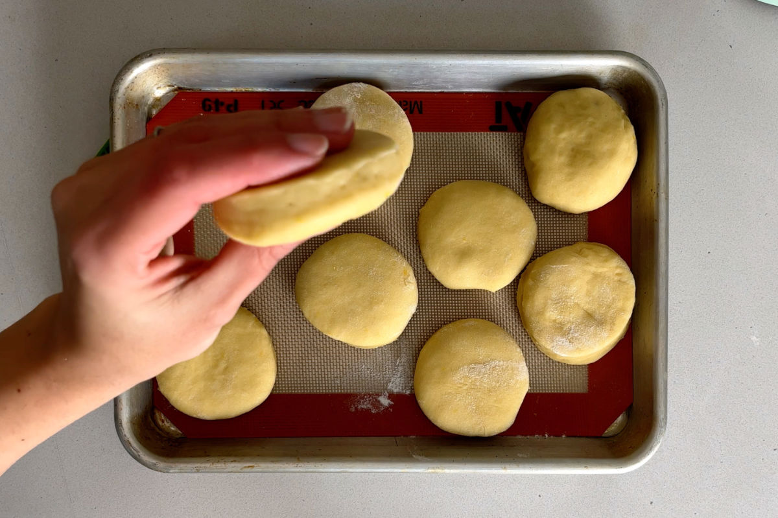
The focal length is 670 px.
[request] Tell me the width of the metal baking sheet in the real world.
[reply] roughly 0.34 m
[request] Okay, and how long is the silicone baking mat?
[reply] I'd say 0.31 m.
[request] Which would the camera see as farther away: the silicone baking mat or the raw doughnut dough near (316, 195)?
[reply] The more distant is the silicone baking mat.
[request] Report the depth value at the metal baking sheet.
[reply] Looks like 0.40 m.
